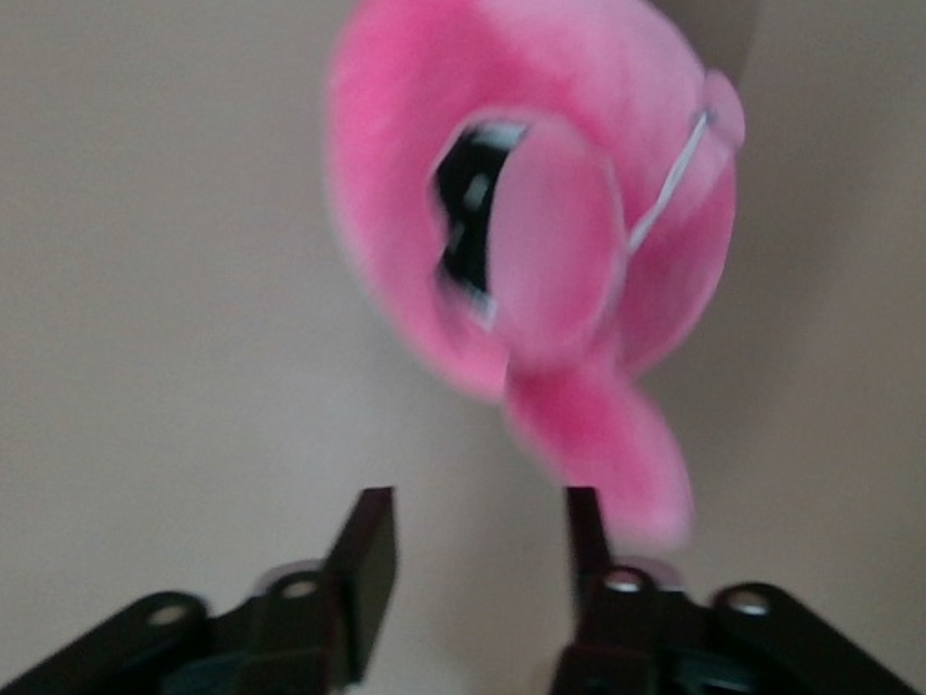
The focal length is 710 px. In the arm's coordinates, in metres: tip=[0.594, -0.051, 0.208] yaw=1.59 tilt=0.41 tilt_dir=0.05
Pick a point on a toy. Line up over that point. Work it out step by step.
Toy: at (510, 231)
Where the gripper would land: (491, 177)
Gap right in the picture: about 0.009 m
Gap up in the picture: about 0.022 m (as if seen from straight overhead; perspective puts the point's pixel below the landing spot)
Picture right, in the arm's axes = (cos(yaw), sin(yaw)) = (cos(1.59), sin(1.59)) = (-0.019, 1.000)
Picture up, in the arm's axes = (-sin(yaw), cos(yaw)) = (-1.000, -0.019)
Move = gap right * picture right + gap up * picture up = 0.009 * (-0.019, 1.000) + 0.022 * (-1.000, -0.019) = (-0.022, 0.009) m
New position = tip + move = (0.594, -0.051) + (-0.022, 0.009) = (0.572, -0.042) m
Length of the move = sqrt((-0.022)^2 + 0.009^2) = 0.024 m
Lined up before the move (within 0.02 m)? 0.024 >= 0.02, so no
